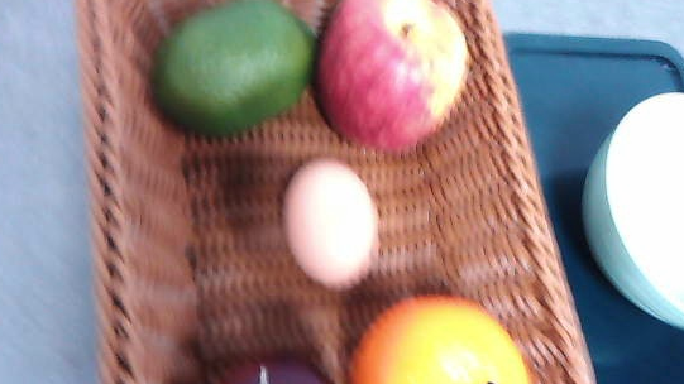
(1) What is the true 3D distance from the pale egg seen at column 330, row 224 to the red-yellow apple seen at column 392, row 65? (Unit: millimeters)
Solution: Somewhere around 76mm.
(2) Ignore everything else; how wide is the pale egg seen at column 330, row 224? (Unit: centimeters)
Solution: I'd estimate 4.3cm.
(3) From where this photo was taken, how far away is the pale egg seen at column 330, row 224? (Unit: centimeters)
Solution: 25.8cm from the camera.
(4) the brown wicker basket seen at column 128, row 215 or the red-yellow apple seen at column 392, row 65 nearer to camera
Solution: I'd say the brown wicker basket.
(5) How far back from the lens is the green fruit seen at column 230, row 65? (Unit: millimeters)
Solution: 249mm from the camera.
